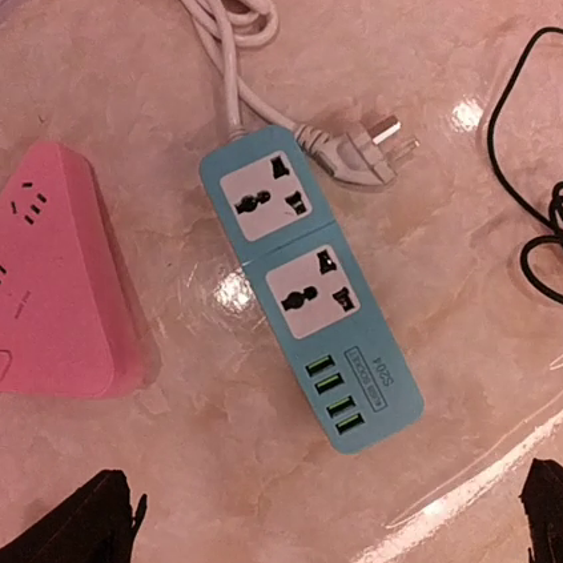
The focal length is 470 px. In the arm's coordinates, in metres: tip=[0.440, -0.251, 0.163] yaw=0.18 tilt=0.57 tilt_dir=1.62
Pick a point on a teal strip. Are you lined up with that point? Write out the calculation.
Teal strip: pixel (306, 297)
Where the gripper would land: (305, 402)
Gap right in the image ≈ 0.002 m
Gap up in the image ≈ 0.048 m
Image right, in the arm's axes = (cos(yaw), sin(yaw)) = (cos(0.18), sin(0.18)) = (0.984, 0.179)
Image up, in the arm's axes = (-sin(yaw), cos(yaw)) = (-0.179, 0.984)
Move = gap right * image right + gap up * image up = 0.002 * (0.984, 0.179) + 0.048 * (-0.179, 0.984) = (-0.007, 0.048) m
New position = tip + move = (0.440, -0.251) + (-0.007, 0.048) = (0.433, -0.203) m
Length of the move = sqrt((-0.007)^2 + 0.048^2) = 0.049 m
Lined up (within 0.02 m)? 0.049 >= 0.02, so no
